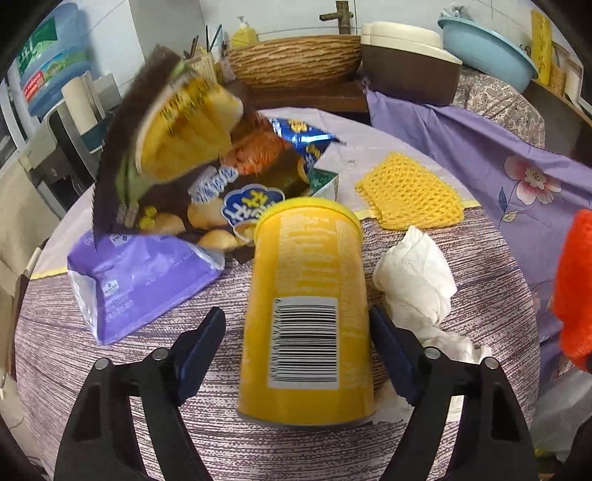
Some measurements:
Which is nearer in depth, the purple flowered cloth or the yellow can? the yellow can
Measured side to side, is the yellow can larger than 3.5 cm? yes
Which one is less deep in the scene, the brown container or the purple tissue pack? the purple tissue pack
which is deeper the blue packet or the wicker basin the wicker basin
